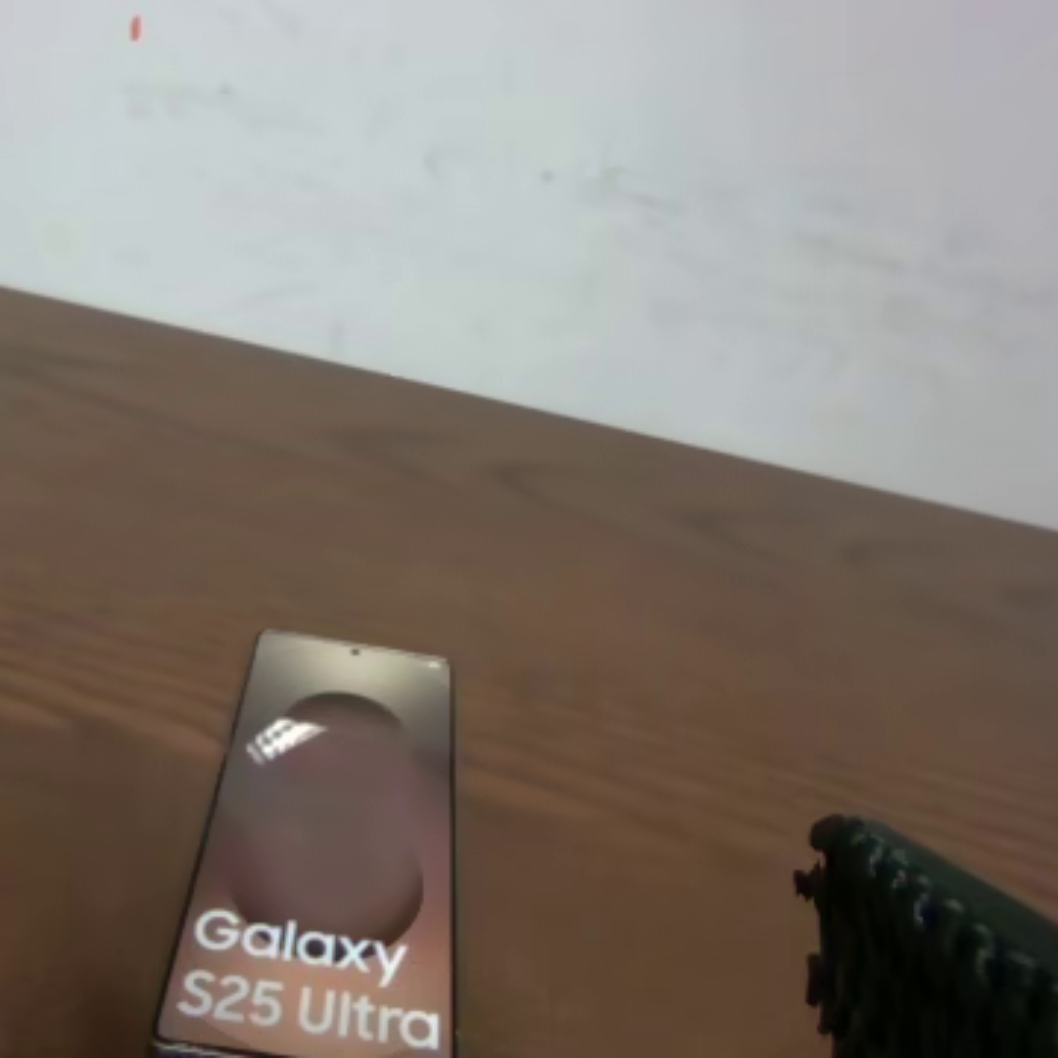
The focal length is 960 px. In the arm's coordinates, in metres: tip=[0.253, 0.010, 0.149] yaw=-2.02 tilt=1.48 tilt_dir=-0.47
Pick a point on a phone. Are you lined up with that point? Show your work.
Phone: pixel (315, 938)
Where the gripper would land, going straight down: below the picture
Gap right in the picture ≈ 0.011 m
Gap up in the picture ≈ 0.097 m
Picture right, in the arm's axes = (cos(yaw), sin(yaw)) = (cos(-2.02), sin(-2.02)) = (-0.434, -0.901)
Picture up, in the arm's axes = (-sin(yaw), cos(yaw)) = (0.901, -0.434)
Move = gap right × picture right + gap up × picture up = 0.011 × (-0.434, -0.901) + 0.097 × (0.901, -0.434) = (0.083, -0.052) m
Goal = tip + move = (0.253, 0.010) + (0.083, -0.052) = (0.336, -0.042) m
Distance to move = √(0.083² + (-0.052)²) = 0.098 m
Lined up (within 0.02 m)? 0.098 ≥ 0.02, so no
